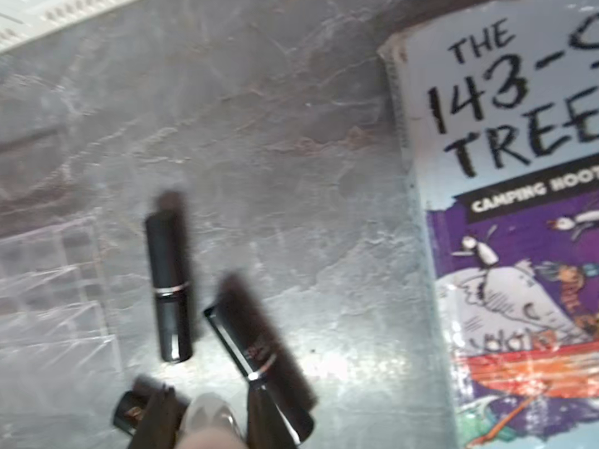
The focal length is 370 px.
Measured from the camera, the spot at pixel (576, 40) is 5.8in away.
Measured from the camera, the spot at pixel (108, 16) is 7.2in away.
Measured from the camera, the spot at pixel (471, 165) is 6.4in away.
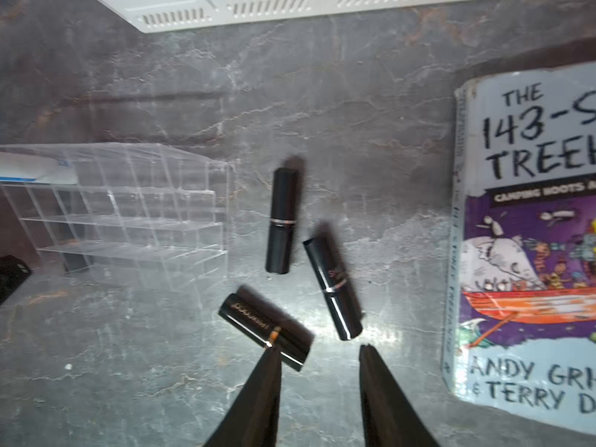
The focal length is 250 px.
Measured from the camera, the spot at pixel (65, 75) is 10.1in away.
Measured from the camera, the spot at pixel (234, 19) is 7.8in away.
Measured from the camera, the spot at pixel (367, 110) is 7.2in away.
